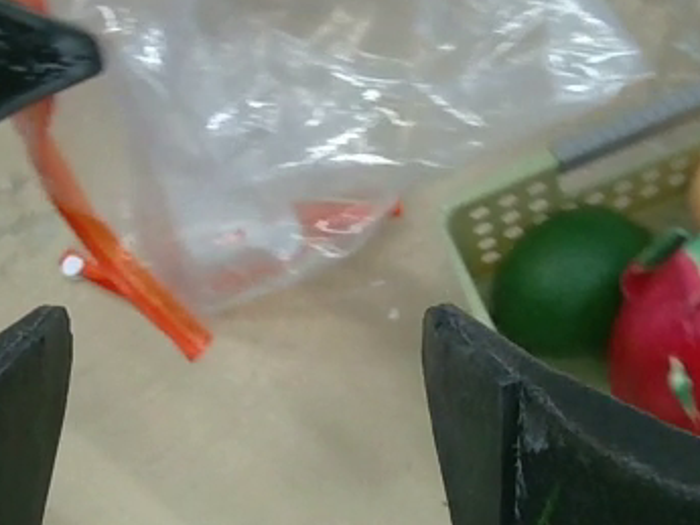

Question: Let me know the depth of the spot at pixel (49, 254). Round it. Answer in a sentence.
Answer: The distance from the camera to the spot at pixel (49, 254) comes out to 53 cm.

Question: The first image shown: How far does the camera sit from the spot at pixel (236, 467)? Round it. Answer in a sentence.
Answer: The image puts the spot at pixel (236, 467) at a depth of 45 cm.

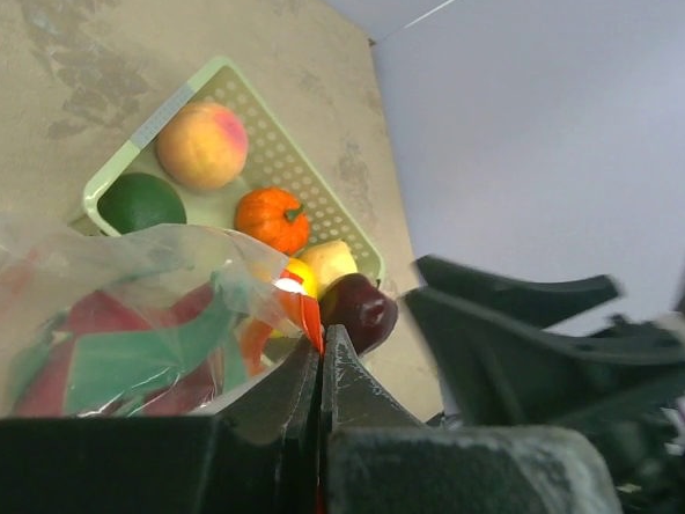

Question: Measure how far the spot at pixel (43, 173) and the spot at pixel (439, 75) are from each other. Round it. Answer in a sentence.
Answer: From the spot at pixel (43, 173) to the spot at pixel (439, 75) it is 68 cm.

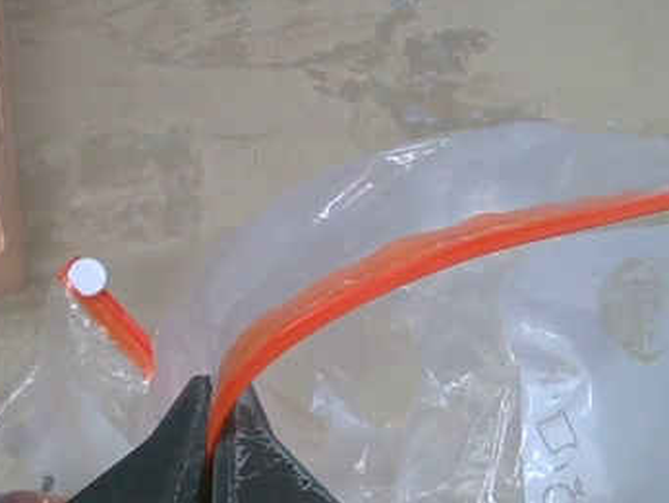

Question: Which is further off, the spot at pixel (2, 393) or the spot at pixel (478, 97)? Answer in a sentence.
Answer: As for the spot at pixel (2, 393) and the spot at pixel (478, 97), the farther away is the spot at pixel (478, 97).

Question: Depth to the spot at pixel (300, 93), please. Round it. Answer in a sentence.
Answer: From the viewpoint of this photo, the spot at pixel (300, 93) is 48 cm away.

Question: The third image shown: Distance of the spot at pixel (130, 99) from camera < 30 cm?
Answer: Nope

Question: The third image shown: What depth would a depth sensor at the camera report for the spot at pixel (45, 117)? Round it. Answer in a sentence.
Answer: The image puts the spot at pixel (45, 117) at a depth of 45 cm.

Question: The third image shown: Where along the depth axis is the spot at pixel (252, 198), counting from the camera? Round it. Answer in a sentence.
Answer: The estimated depth of the spot at pixel (252, 198) from the camera is 44 cm.

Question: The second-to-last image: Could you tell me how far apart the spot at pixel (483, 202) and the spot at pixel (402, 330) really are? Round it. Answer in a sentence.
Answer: Measured in 3D, the distance from the spot at pixel (483, 202) to the spot at pixel (402, 330) is 26 cm.

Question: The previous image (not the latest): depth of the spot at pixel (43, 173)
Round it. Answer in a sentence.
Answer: The z-distance from the camera to the spot at pixel (43, 173) is 33 cm.

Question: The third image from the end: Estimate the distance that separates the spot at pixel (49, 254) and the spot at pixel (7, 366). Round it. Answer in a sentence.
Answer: As the crow flies, the spot at pixel (49, 254) to the spot at pixel (7, 366) is 46 cm.

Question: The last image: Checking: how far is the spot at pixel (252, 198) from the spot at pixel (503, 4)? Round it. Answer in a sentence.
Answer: The distance separating the spot at pixel (252, 198) and the spot at pixel (503, 4) is roughly 24 cm.

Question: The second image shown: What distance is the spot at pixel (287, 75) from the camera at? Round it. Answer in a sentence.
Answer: The camera depth at the spot at pixel (287, 75) is 61 cm.

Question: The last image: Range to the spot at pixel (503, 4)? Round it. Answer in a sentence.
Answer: The z-distance from the camera to the spot at pixel (503, 4) is 53 cm.

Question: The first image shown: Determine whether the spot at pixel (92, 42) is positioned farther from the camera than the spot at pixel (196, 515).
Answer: Nope

